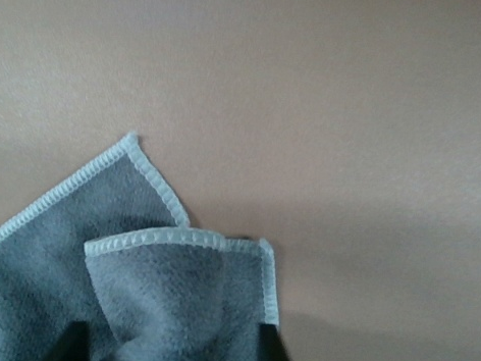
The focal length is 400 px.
The towel at pixel column 169, row 308: how do the jaws need to move on all three axes to get there in m?
left: 0.000 meters, up: 0.027 meters and back: 0.031 meters
